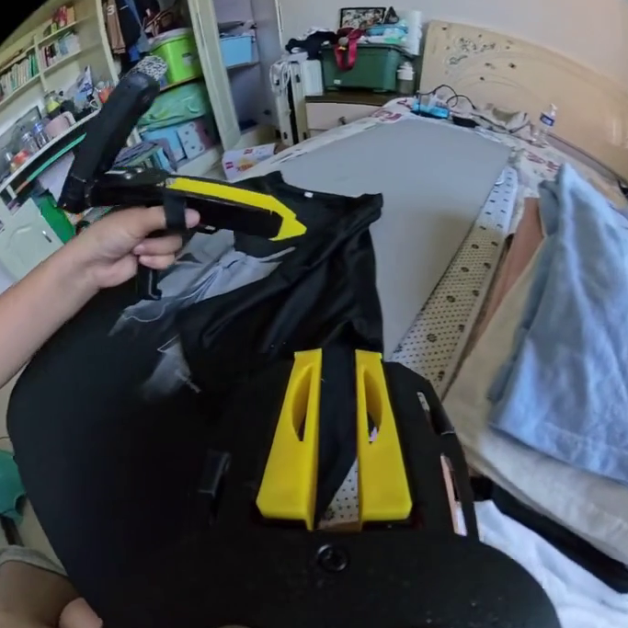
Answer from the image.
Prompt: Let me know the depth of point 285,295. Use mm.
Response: 441 mm.

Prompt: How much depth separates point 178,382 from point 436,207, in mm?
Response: 233 mm.

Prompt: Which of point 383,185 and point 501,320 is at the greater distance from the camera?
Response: Point 383,185.

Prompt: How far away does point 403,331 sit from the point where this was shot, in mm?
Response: 381 mm.

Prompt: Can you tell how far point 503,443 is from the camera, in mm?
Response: 201 mm.

